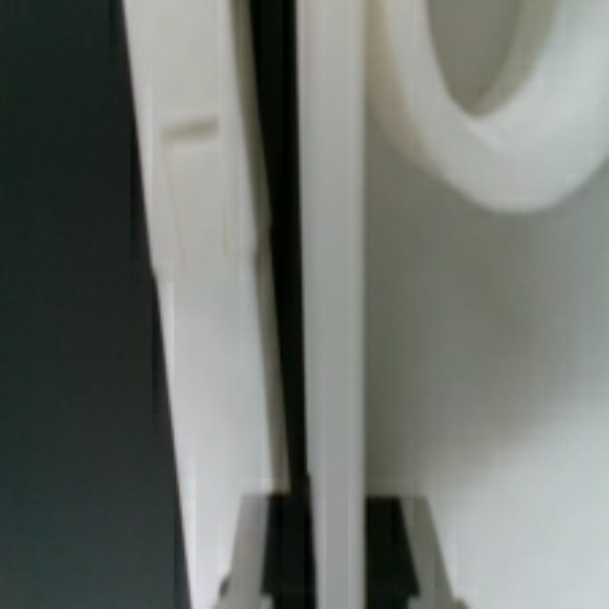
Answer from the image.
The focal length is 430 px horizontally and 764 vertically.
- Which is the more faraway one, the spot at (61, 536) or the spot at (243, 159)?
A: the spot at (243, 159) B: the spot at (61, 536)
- B: the spot at (61, 536)
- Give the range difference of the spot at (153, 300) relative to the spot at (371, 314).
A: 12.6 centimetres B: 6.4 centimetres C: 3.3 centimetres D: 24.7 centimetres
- C: 3.3 centimetres
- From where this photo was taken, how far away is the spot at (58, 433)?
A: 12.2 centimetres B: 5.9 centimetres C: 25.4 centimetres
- A: 12.2 centimetres
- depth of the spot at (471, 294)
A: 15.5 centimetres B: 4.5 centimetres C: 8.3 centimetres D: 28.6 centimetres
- C: 8.3 centimetres
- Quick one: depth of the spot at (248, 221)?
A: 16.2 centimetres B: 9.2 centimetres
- B: 9.2 centimetres
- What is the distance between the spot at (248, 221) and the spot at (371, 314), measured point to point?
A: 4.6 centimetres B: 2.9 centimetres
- B: 2.9 centimetres
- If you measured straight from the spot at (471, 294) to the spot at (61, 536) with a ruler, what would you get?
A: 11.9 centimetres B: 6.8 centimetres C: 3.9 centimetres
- A: 11.9 centimetres
